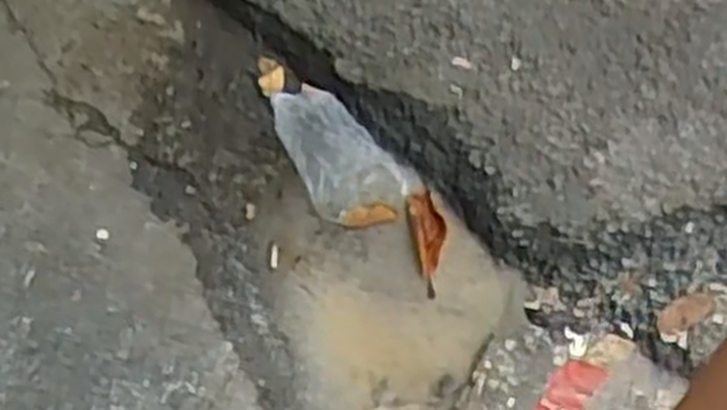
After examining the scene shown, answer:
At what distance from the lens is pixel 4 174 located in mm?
1545

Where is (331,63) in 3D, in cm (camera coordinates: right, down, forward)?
(-4.8, -21.2, 159.6)

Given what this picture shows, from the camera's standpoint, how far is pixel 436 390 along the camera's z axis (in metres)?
1.367

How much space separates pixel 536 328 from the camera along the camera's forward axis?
1.386 m

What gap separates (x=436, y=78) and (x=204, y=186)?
1.224 feet

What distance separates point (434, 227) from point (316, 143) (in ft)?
0.670

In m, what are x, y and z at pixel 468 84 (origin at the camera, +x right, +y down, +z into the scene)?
(0.152, -0.175, 1.531)

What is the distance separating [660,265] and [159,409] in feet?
2.266

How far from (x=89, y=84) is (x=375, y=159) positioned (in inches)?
18.54

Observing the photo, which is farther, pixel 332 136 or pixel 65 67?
pixel 65 67

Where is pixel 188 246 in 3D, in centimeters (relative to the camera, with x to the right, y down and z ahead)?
(-24.7, 5.9, 148.2)

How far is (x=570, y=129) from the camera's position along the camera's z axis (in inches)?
58.38

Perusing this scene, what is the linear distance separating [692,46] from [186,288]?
2.674 ft

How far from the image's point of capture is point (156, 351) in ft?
4.561

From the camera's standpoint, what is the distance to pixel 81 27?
5.441ft

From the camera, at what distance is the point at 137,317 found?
1418 mm

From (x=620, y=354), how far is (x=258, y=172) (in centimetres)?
57.2

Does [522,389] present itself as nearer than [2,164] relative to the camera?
Yes

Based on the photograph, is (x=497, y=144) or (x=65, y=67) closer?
(x=497, y=144)

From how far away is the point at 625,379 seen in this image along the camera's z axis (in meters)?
1.351

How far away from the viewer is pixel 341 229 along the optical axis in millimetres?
1484
